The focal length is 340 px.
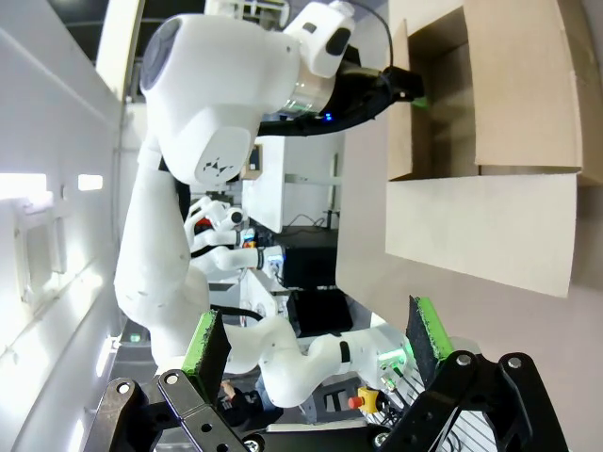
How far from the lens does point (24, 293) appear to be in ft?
6.286

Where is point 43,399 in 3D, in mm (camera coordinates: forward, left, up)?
(1971, 2093, -1348)

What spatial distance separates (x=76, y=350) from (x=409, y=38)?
3.915 meters

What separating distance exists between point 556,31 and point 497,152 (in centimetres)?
15.4

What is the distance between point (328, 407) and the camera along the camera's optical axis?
2463 mm

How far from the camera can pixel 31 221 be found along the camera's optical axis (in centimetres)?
211.8

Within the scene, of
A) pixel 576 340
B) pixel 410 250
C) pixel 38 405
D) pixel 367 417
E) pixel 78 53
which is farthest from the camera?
pixel 78 53

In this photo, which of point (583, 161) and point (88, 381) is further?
point (88, 381)

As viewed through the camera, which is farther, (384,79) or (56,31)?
(56,31)

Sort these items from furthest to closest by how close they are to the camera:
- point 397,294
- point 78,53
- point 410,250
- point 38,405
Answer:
point 78,53 > point 38,405 > point 397,294 > point 410,250

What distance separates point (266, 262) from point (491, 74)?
1759 mm

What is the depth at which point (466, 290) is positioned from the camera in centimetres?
52.5

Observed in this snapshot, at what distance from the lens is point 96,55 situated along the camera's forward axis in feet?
15.778

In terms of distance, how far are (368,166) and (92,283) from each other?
163.24 inches

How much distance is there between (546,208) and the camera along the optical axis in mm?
285

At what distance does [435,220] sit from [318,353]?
0.474 metres

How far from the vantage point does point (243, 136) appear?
0.308 m

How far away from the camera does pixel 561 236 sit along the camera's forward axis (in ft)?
0.883

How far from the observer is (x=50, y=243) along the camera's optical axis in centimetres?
249.7

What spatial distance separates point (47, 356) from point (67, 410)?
69.2cm

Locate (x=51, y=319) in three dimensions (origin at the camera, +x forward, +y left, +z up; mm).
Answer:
(2371, 2193, -755)

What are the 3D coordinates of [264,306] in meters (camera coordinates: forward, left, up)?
(2.065, 0.233, -0.448)

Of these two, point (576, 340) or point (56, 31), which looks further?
point (56, 31)
